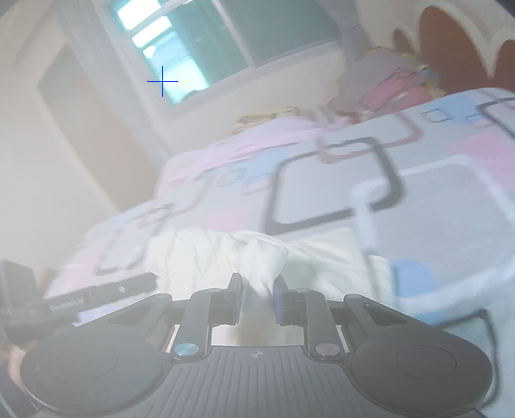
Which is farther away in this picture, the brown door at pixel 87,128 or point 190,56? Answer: the brown door at pixel 87,128
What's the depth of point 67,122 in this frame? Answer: ~1.74 metres
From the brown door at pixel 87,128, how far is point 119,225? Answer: ~1.87 metres
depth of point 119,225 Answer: ~0.74 metres
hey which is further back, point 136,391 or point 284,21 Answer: point 284,21
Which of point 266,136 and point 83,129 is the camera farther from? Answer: point 83,129
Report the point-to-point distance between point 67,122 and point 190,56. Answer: ~1.49 metres
